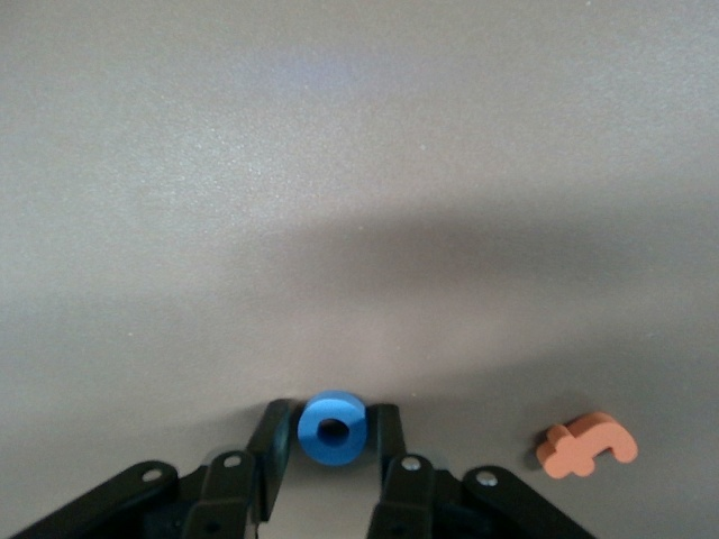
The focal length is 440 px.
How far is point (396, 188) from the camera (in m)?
0.144
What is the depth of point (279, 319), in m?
0.153
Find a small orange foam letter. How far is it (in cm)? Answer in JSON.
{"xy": [570, 448], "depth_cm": 14.7}
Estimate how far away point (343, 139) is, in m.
0.143
